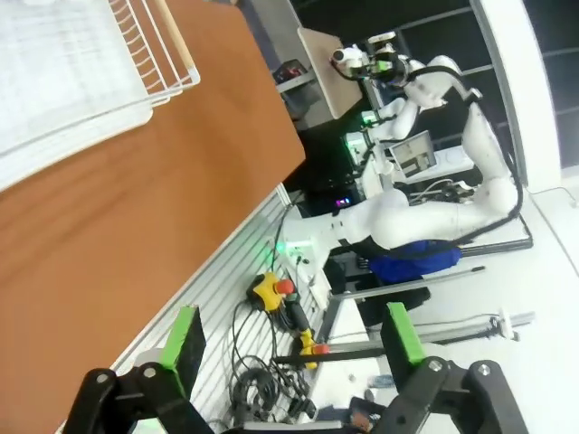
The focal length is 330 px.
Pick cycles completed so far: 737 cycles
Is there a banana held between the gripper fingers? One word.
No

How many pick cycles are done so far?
737 pick cycles have been completed so far.

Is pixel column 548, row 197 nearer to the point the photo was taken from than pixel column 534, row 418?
No

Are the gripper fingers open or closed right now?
The gripper fingers are spread open.

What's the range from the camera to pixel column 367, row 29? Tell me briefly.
That's 3.269 metres.

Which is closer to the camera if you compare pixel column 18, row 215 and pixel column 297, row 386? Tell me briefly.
The closer one is pixel column 18, row 215.

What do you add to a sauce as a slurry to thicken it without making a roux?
Cornstarch mixed with cold water

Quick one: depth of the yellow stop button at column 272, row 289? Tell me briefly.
About 0.817 metres from the camera.

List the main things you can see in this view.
robot arms, white wire rack, brown tabletop, cables, gripper fingers

